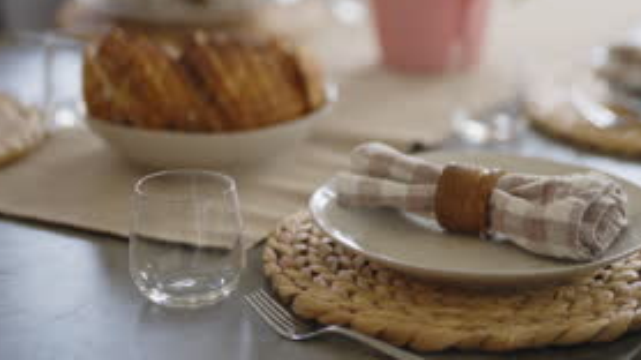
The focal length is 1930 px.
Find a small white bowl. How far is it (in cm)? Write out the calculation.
Pixel: (206, 144)
Endpoints: (100, 137), (307, 135)
Size in the image = sqrt((307 - 100)^2 + (137 - 135)^2) = 207 px
Physical size ≈ 19.4 cm
Distance from the camera = focal length * physical size / size in the image = 1930 * 19.4 / 207 = 180.9 cm
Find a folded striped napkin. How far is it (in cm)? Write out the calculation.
Pixel: (510, 201)
Endpoints: (337, 174), (626, 225)
Size in the image = sqrt((626 - 337)^2 + (225 - 174)^2) = 293 px
Physical size ≈ 24.0 cm
Distance from the camera = focal length * physical size / size in the image = 1930 * 24.0 / 293 = 158.1 cm
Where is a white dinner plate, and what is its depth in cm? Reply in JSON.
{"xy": [476, 252], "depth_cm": 158.4}
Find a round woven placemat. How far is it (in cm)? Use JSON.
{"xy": [480, 315], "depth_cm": 151.8}
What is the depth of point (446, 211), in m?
1.612
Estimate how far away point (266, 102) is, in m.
1.827
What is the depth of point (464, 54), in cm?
224.0
